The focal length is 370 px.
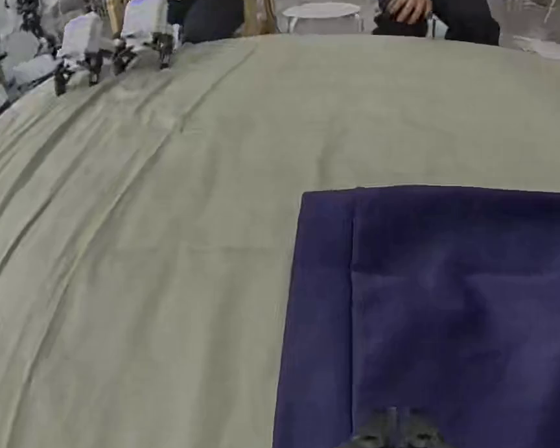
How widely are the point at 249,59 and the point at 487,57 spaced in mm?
513

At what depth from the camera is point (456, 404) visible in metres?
0.182

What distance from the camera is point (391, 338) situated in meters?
0.224

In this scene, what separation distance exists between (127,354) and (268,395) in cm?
11.8

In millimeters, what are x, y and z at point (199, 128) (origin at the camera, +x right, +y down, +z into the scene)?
(-116, -132, 511)

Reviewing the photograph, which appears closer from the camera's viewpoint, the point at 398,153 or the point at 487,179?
the point at 487,179

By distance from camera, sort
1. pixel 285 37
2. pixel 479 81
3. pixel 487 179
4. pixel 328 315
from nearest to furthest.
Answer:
pixel 328 315, pixel 487 179, pixel 479 81, pixel 285 37

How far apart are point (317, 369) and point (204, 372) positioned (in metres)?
0.079

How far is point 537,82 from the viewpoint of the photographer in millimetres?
561

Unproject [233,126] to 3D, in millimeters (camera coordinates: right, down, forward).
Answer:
(-68, -129, 495)

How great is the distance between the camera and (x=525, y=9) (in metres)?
4.231

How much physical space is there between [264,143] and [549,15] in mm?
6049

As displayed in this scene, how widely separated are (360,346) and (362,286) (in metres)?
0.048

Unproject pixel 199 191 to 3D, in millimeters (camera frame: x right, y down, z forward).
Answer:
(-86, -35, 394)

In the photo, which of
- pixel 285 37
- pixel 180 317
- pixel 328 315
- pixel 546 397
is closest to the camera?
pixel 546 397

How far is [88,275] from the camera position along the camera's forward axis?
33.2cm

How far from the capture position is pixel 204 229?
1.143 ft

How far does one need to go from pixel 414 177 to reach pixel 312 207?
0.120m

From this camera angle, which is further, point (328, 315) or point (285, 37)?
point (285, 37)

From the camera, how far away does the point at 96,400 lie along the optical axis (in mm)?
238

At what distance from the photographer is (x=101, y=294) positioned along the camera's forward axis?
31.2 cm

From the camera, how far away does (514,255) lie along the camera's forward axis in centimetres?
25.3

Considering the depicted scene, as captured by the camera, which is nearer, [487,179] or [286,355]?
[286,355]
